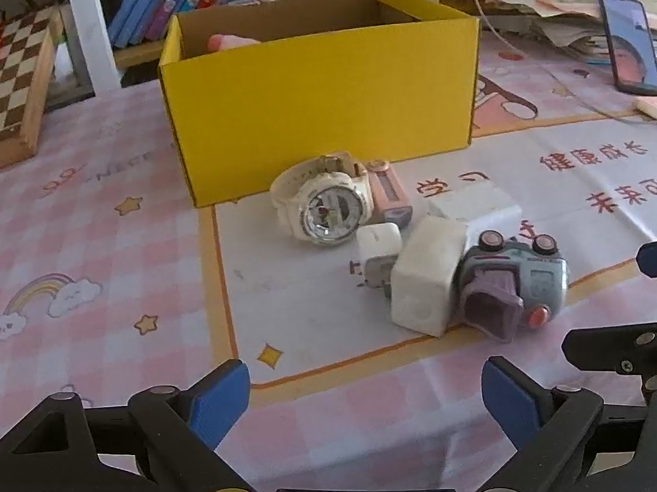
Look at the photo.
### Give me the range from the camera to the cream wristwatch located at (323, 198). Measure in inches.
11.1 in, roughly.

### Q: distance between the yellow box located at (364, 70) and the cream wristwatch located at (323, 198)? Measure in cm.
Approximately 10.4 cm.

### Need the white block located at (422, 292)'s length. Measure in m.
I'd put the white block located at (422, 292) at 0.064 m.

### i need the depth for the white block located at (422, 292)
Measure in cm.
22.7 cm or so.

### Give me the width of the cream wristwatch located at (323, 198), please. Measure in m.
Best guess: 0.063 m.

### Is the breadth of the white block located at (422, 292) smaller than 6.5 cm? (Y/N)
Y.

